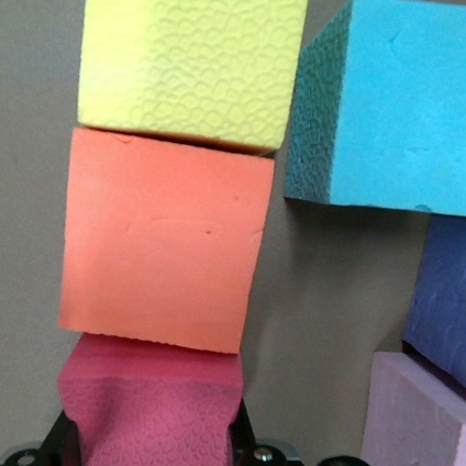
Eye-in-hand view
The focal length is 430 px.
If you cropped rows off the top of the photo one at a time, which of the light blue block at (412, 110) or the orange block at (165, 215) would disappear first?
the light blue block
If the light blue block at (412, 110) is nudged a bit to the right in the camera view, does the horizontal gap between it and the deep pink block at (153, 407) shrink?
no
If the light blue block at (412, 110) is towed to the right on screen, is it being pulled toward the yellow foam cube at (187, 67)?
no
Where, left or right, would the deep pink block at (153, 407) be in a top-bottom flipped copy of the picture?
left
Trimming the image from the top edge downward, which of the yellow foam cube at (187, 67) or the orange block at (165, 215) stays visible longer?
the orange block
